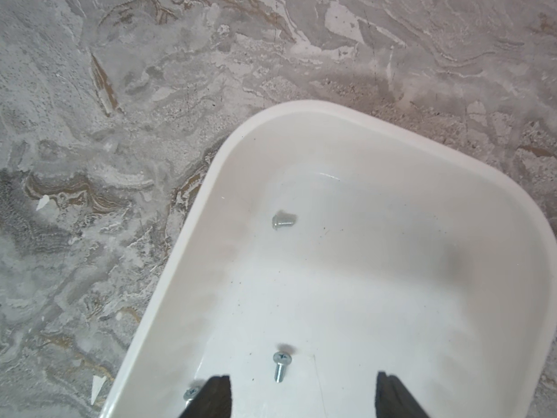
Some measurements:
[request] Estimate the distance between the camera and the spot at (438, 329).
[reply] 180 mm.
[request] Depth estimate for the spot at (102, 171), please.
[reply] 244 mm.
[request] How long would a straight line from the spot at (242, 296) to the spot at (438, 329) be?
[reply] 129 mm.
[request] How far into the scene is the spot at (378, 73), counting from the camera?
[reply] 213 mm.
